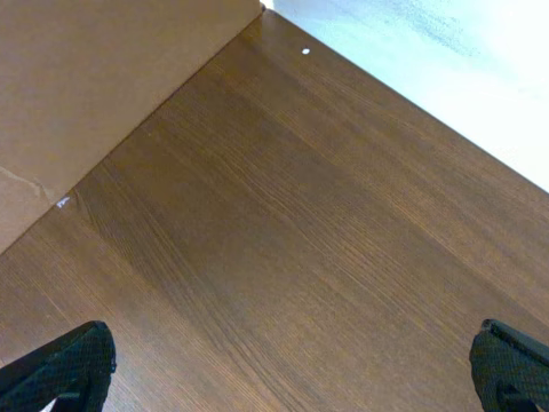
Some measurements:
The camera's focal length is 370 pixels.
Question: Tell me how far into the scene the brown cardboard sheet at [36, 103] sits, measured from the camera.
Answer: 41.8cm, roughly.

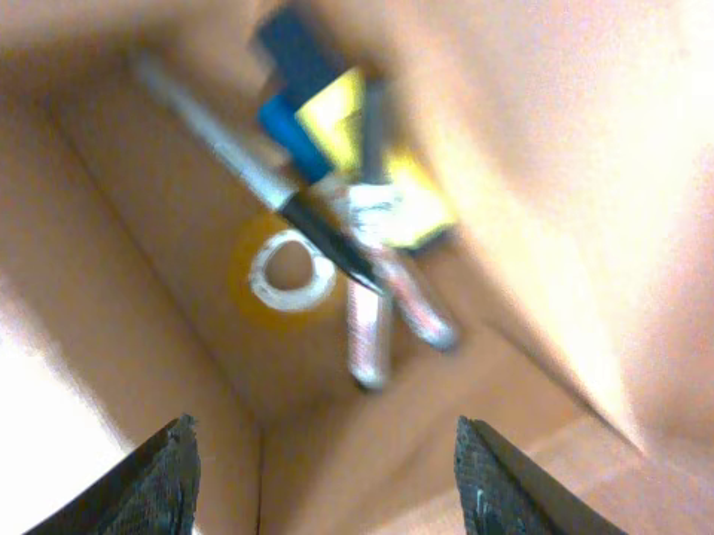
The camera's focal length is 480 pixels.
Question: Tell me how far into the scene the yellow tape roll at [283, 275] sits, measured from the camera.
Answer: 22.9cm, roughly.

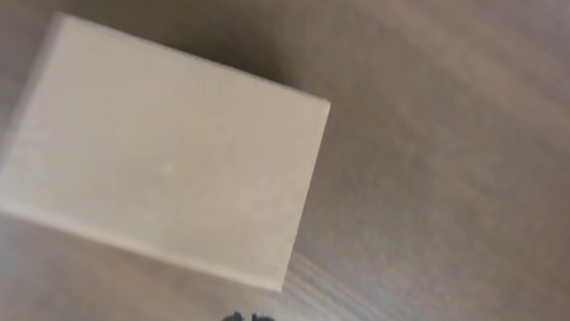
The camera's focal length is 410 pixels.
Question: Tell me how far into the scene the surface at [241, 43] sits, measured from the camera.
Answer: 39.5cm, roughly.

